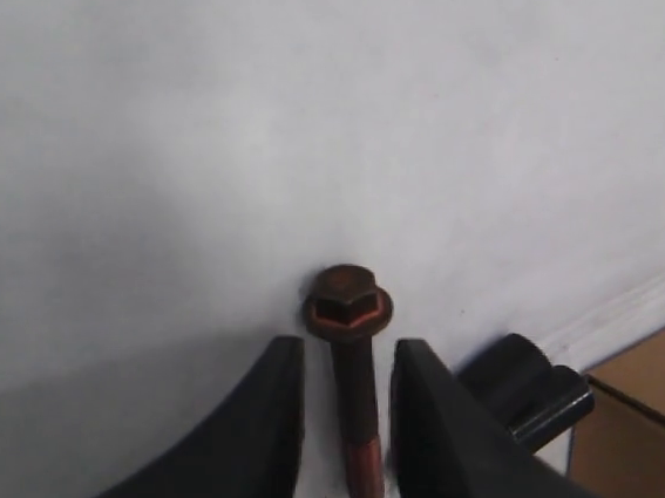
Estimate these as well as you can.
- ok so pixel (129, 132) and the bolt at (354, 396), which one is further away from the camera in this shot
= bolt at (354, 396)
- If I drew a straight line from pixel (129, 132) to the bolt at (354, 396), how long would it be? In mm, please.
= 76
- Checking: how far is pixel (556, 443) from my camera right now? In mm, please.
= 212
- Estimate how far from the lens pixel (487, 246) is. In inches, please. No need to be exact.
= 6
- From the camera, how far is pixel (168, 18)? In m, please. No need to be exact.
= 0.10
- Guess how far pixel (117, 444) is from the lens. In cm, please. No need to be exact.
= 12
